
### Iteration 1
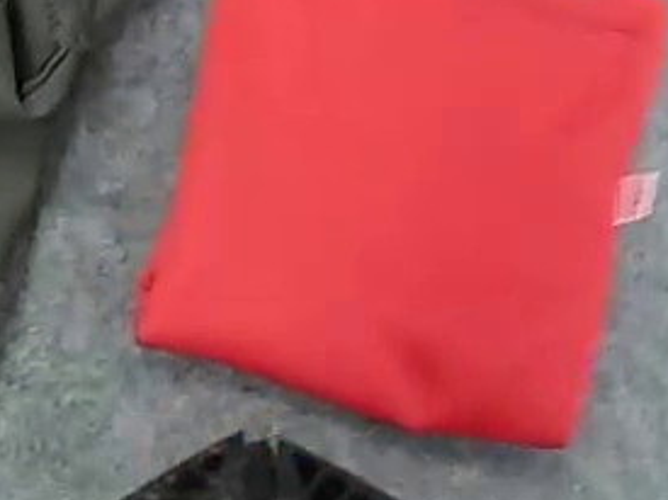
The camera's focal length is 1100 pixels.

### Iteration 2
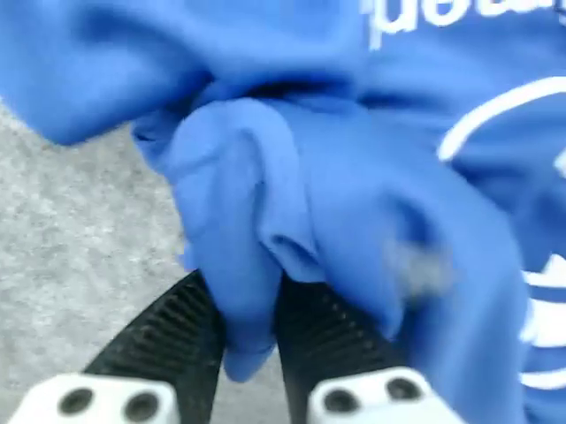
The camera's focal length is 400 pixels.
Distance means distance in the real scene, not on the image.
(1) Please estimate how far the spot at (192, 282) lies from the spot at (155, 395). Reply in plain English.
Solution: A straight line from the spot at (192, 282) to the spot at (155, 395) would be 4.2 centimeters long.
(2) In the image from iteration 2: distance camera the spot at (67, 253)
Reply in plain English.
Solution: The spot at (67, 253) has a depth from the camera of 14.6 centimeters.
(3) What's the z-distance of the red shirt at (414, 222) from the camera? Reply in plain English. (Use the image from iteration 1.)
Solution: The picture puts the red shirt at (414, 222) at a depth of 33.3 centimeters.
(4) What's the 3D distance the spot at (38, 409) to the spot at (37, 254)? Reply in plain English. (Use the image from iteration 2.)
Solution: From the spot at (38, 409) to the spot at (37, 254) it is 9.2 centimeters.
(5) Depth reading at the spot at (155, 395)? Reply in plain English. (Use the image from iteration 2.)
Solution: The depth of the spot at (155, 395) is 7.2 centimeters.
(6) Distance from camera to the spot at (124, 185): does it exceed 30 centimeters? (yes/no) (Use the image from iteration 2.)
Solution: No.
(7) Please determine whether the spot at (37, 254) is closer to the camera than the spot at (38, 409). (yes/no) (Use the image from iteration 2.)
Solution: No.
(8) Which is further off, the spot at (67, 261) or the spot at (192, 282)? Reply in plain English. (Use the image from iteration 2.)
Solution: Of the spot at (67, 261) and the spot at (192, 282), the one with the larger depth is the spot at (67, 261).
